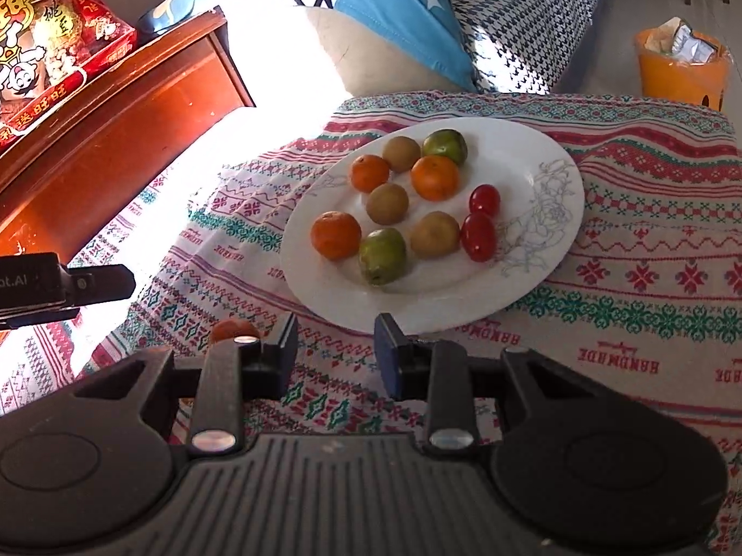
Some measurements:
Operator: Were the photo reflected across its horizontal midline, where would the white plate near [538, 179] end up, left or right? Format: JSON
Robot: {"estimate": "right"}
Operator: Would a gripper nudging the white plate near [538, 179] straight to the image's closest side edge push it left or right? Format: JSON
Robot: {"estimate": "right"}
